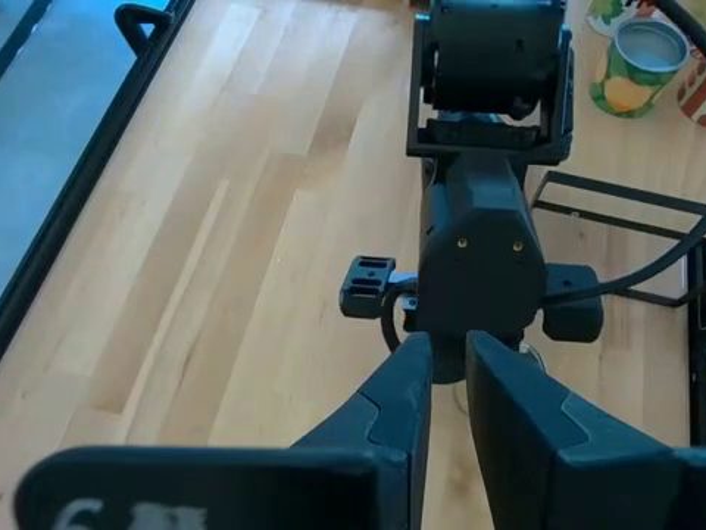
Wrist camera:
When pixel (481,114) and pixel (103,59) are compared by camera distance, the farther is pixel (103,59).
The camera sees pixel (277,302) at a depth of 21 inches.
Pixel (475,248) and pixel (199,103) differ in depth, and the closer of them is pixel (475,248).
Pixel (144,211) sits 23 inches from the camera.
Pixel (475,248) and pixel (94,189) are 22 inches apart.
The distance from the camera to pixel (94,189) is 24 inches.
